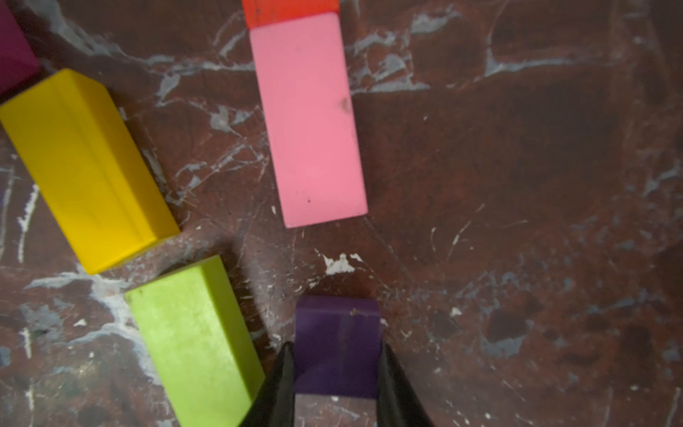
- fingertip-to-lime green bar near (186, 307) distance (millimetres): 57
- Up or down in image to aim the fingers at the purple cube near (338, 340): up
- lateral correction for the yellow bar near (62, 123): left
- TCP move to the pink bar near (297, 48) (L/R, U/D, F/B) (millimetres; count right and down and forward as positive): (-12, -98, 27)
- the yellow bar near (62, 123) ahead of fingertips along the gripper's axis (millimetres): 20
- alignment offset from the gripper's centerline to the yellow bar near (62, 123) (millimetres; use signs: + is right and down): (-91, -78)
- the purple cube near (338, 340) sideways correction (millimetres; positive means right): 1
